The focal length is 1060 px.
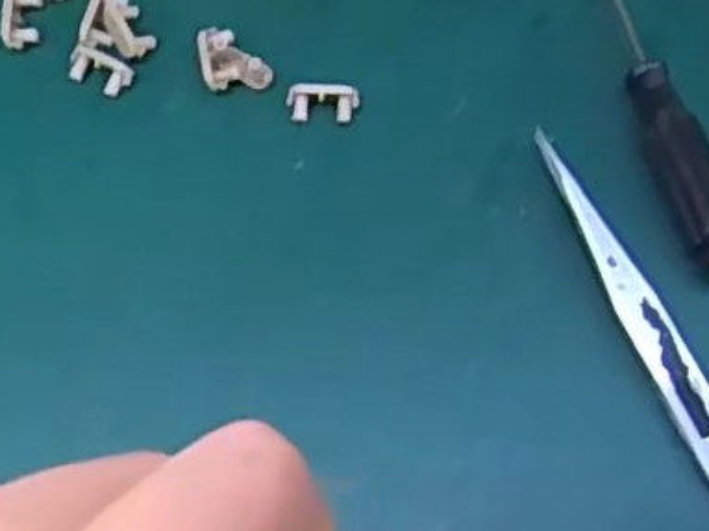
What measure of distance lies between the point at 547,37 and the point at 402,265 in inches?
3.06

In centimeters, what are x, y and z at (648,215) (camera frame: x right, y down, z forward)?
(7.6, -1.3, 26.9)

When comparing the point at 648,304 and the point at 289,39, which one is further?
the point at 289,39

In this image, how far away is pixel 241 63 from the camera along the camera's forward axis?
29.5 cm

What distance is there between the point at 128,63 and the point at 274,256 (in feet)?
0.234

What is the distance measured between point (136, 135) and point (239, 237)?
4.3 centimetres

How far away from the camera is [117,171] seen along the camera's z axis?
0.976 feet

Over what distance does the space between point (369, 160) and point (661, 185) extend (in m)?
0.078

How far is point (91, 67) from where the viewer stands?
0.304 m

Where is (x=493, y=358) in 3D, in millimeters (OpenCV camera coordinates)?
(35, 23, 263)

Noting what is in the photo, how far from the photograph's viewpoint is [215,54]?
0.297m

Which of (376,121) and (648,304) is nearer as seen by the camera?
(648,304)

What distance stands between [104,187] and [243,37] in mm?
58

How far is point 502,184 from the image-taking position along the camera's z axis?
0.914 feet

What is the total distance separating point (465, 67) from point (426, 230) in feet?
0.165

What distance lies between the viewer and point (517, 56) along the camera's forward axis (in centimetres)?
29.4

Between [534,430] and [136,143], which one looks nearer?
[534,430]

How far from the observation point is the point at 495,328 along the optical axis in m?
0.266

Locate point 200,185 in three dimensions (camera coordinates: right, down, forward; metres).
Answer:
(-0.042, -0.022, 0.294)

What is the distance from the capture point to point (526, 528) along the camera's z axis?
24.7 centimetres

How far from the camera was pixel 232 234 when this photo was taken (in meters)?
0.290
